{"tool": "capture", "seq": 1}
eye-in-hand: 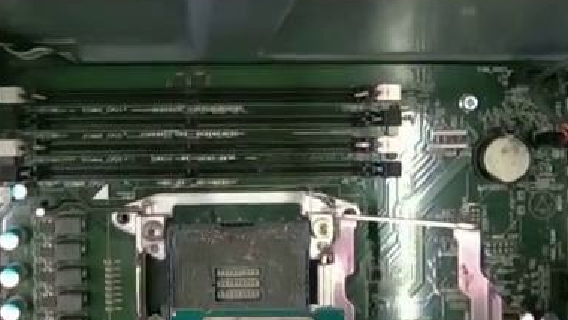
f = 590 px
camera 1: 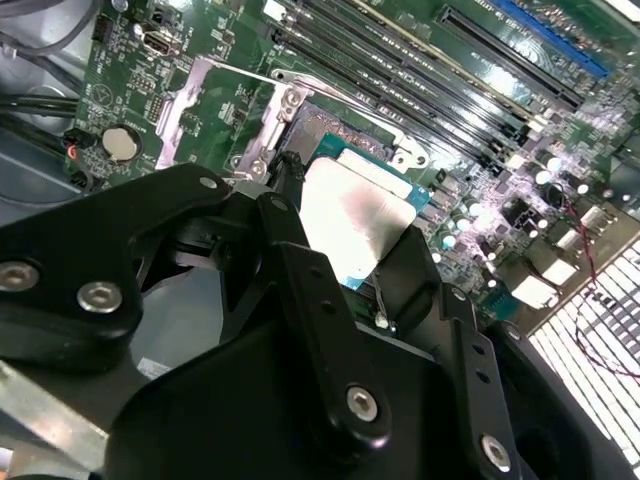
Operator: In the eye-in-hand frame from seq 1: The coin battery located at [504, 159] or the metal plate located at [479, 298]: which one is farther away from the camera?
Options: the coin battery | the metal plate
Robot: the coin battery
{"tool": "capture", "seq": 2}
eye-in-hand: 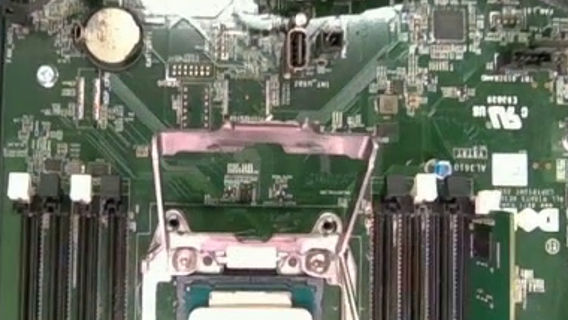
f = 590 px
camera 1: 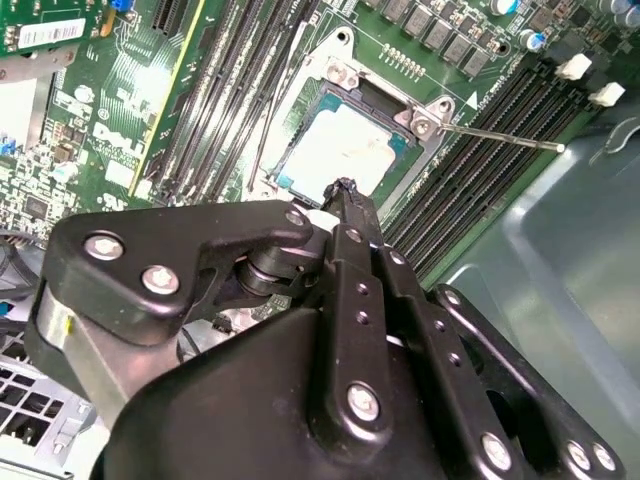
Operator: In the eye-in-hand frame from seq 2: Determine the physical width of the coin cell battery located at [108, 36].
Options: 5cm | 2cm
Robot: 2cm
